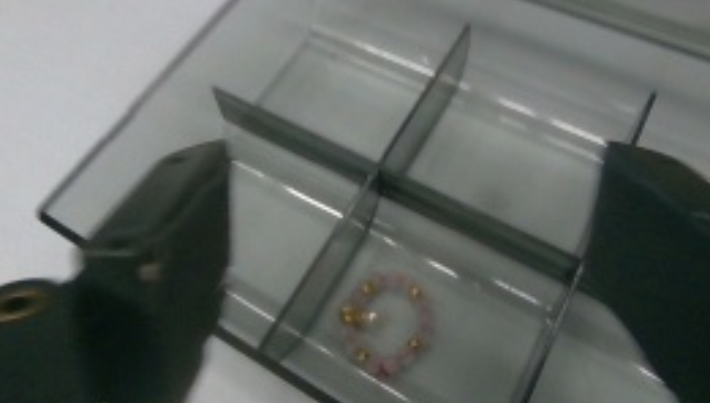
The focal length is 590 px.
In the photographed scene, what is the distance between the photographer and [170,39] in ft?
0.747

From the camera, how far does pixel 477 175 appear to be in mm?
186

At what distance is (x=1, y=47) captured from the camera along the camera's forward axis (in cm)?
23.3

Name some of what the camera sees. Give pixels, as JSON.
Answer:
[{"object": "clear compartment box", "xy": [539, 118]}]

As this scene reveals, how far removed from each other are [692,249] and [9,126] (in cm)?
22.2

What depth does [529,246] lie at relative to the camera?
165mm

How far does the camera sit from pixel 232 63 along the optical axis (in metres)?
0.186

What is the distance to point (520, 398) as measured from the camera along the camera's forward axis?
156 millimetres

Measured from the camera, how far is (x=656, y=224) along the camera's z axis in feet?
0.267

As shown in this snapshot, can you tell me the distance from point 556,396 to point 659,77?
0.306 ft

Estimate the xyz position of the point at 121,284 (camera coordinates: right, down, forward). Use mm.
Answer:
(-26, 9, 67)

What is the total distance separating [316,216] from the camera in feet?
0.606

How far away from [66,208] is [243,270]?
2.08 inches

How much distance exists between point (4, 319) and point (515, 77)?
0.167 meters

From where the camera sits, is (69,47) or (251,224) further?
(69,47)

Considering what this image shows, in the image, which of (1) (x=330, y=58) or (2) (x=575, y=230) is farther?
(1) (x=330, y=58)

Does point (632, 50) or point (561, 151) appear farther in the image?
point (561, 151)

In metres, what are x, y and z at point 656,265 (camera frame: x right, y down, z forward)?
(0.041, 0.009, 0.081)
